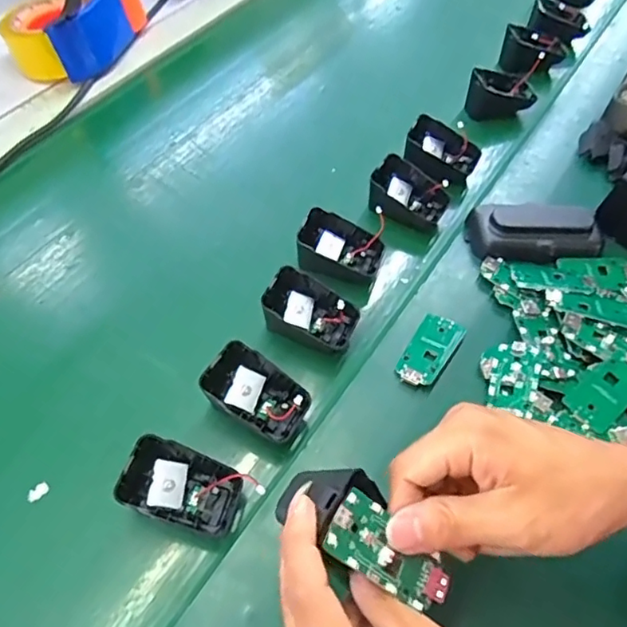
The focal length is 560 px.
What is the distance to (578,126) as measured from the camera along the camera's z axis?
0.570 metres

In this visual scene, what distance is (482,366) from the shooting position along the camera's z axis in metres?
0.407

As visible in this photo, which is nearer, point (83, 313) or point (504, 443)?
point (504, 443)

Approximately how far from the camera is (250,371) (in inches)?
15.21

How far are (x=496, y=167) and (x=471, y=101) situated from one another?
0.085 meters

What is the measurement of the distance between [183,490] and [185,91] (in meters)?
0.571

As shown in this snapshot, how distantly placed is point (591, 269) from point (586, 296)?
0.037 metres

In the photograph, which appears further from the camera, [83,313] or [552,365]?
[83,313]

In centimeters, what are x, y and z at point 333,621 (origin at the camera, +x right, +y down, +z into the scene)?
(0.8, 12.3, 22.9)

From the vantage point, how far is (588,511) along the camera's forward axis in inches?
10.05

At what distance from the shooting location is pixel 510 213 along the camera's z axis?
1.532 feet

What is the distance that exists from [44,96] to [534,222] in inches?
20.04

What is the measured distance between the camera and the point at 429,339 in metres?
0.418

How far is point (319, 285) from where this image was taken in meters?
0.426

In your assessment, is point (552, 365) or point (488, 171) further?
point (488, 171)

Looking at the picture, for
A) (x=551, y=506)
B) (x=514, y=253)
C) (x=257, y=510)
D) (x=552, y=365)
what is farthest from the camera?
(x=514, y=253)

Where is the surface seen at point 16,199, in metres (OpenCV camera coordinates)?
(-0.287, -0.111, 0.539)

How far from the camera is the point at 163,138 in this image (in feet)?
1.863

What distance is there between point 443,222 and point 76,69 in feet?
1.404

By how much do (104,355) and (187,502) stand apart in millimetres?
269

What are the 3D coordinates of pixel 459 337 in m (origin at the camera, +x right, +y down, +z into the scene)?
(0.108, 0.017, 0.420)

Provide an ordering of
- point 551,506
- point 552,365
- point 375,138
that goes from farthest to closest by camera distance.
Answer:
point 375,138 → point 552,365 → point 551,506

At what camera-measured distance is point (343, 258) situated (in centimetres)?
46.7
